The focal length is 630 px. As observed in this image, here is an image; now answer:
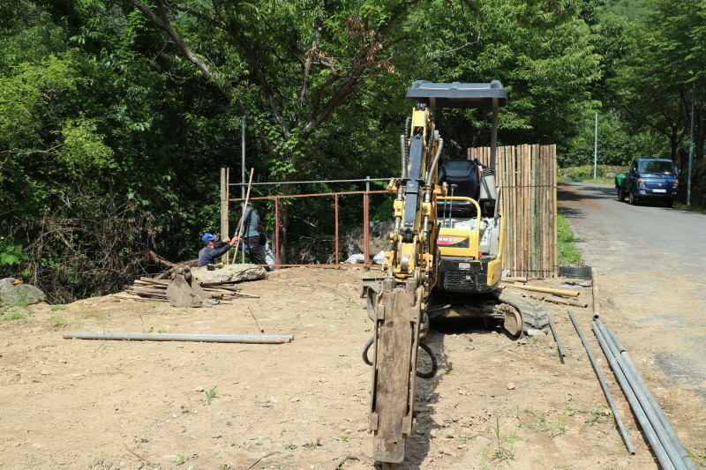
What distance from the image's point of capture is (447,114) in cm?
2302

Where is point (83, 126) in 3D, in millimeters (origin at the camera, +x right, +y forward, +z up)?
(-6284, 14711, 2530)

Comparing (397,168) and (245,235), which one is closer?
(245,235)

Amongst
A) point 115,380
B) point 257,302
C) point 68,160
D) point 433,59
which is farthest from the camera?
point 433,59

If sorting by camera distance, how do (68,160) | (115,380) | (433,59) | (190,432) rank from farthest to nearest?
1. (433,59)
2. (68,160)
3. (115,380)
4. (190,432)

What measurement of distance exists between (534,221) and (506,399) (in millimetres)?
7686

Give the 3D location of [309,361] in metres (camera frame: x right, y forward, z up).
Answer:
(-0.54, 7.85, -1.57)

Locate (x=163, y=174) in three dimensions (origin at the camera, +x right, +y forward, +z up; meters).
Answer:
(-5.19, 17.31, 1.67)

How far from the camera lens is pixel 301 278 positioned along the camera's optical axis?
1438 cm

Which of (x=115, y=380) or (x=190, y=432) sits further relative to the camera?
(x=115, y=380)

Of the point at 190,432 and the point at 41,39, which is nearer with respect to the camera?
the point at 190,432

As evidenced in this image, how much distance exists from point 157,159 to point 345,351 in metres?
11.0

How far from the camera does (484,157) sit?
1509 cm

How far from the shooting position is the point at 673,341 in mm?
8508

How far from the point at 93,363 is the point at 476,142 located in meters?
18.5

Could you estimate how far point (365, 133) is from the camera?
18312 millimetres

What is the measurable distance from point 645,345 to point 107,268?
11296 mm

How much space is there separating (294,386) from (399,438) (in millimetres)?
2356

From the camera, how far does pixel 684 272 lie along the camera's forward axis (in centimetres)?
1323

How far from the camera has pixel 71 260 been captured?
45.8 ft

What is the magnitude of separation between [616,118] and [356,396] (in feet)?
218

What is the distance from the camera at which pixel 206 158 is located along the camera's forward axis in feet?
65.6

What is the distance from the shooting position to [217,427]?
19.1ft
